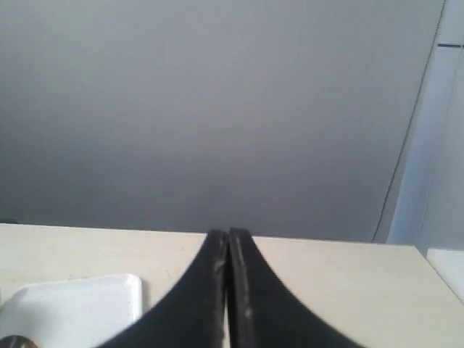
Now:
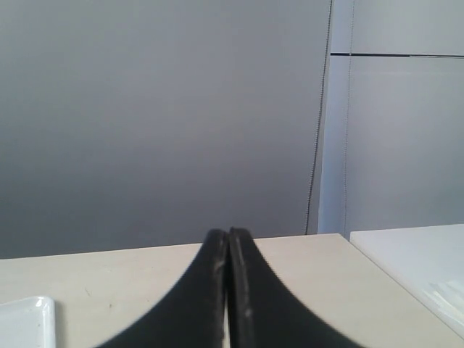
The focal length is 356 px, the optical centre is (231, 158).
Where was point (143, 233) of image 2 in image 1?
[216, 209]
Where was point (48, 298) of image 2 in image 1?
[136, 277]
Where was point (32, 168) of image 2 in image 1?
[125, 141]
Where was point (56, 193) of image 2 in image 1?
[144, 165]
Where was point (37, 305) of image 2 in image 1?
[128, 282]
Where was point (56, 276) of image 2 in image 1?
[143, 253]
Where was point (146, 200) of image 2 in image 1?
[221, 180]
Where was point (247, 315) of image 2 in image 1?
on the gripper
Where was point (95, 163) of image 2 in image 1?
[179, 141]
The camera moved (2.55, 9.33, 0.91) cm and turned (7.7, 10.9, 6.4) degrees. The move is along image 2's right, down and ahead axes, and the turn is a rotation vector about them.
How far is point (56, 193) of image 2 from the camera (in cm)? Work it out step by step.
In image 1: (144, 165)
Lens distortion: small
With the camera's turn undone = (144, 165) rotated by (-7.7, -10.9, -6.4) degrees = (70, 230)
Shift in y = 230 - 193 = 37 px
Pixels from centre = 230 - 158 = 72 px
Depth = (focal length * move down - pixels from centre * move ahead) / shift = (356 * 9.33 - 72 * 0.91) / 37 = (3321.48 - 65.52) / 37 = 3255.96 / 37 = 88.0 cm
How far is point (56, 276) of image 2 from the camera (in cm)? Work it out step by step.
In image 1: (143, 253)
Lens distortion: small
With the camera's turn undone = (143, 253) rotated by (-7.7, -10.9, -6.4) degrees = (76, 330)
Shift in y = 330 - 276 = 54 px
Pixels from centre = 330 - 158 = 172 px
Depth = (focal length * move down - pixels from centre * move ahead) / shift = (356 * 9.33 - 172 * 0.91) / 54 = (3321.48 - 156.52) / 54 = 3164.96 / 54 = 58.6 cm
